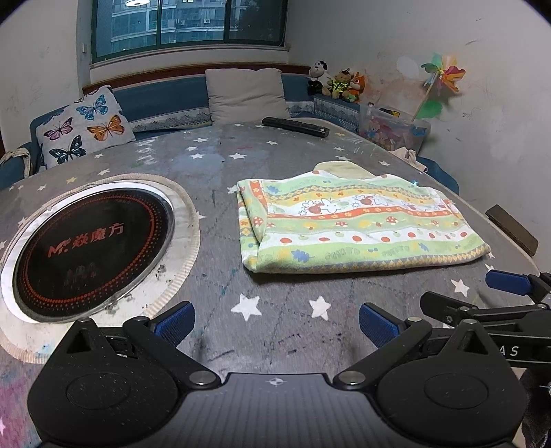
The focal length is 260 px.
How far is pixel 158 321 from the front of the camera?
0.10 meters

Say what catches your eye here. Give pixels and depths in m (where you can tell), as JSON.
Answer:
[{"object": "round cooktop", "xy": [92, 251], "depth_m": 0.230}, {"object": "grey pillow", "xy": [246, 94], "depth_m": 1.594}, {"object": "pinwheel", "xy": [442, 74], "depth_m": 0.966}, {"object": "toy bin", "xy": [393, 132], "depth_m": 1.312}, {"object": "dark window", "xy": [189, 24]}, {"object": "butterfly pillow", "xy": [86, 127], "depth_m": 1.087}]

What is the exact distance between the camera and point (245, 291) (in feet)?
0.69

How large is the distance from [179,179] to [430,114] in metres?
1.43

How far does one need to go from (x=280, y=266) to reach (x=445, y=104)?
157.4 centimetres

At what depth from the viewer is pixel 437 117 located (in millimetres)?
1228

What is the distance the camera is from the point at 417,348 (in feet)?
0.25

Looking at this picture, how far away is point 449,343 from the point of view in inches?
2.73

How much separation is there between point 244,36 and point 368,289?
290.0 cm

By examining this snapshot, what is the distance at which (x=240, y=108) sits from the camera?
1.60 m

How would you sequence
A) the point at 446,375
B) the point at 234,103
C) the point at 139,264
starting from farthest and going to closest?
the point at 234,103, the point at 139,264, the point at 446,375

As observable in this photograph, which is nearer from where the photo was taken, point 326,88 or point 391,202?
point 391,202

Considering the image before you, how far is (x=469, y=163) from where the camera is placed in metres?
1.15

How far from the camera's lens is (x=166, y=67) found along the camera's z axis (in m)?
1.77

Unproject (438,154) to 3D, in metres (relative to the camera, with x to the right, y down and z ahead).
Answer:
(1.010, -0.552, 1.322)

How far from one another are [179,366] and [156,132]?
5.903 feet

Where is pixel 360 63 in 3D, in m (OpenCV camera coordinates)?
(0.640, -1.395, 1.571)

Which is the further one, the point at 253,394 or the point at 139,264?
the point at 139,264
